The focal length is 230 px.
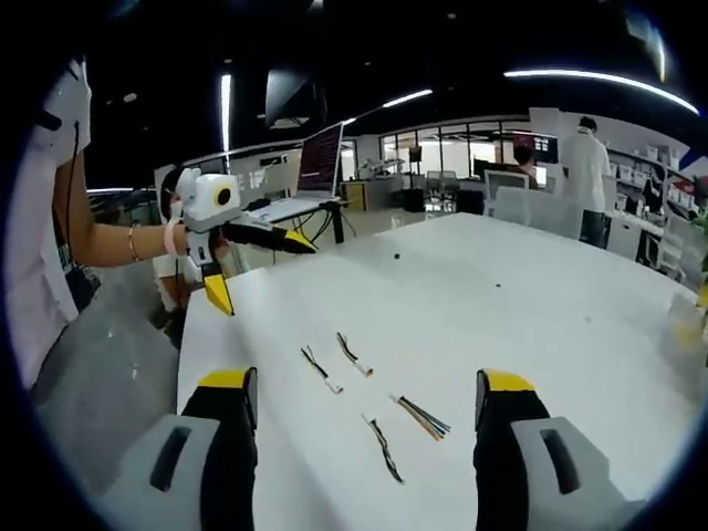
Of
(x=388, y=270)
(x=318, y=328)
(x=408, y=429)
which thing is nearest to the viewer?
(x=408, y=429)

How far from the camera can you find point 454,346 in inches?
11.54

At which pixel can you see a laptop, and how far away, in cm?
[321, 160], 72.6 cm

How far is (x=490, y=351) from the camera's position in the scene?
0.271m

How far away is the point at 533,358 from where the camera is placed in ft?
0.775

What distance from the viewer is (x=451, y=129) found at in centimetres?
476.7

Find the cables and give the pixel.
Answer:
[323,374]

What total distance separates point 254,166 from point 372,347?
19.584 ft

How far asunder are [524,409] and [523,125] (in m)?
6.165

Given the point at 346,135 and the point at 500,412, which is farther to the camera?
the point at 346,135

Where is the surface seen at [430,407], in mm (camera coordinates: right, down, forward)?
(75, 148, 212)

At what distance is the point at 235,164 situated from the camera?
4762 millimetres

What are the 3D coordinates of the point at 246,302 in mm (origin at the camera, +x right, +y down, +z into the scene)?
(-249, 71, 462)

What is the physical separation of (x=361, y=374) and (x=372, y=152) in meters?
6.291

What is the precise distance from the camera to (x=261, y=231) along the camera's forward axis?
0.294m

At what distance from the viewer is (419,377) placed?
25.4 centimetres

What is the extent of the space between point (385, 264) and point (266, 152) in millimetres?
5807

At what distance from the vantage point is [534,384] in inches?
7.90
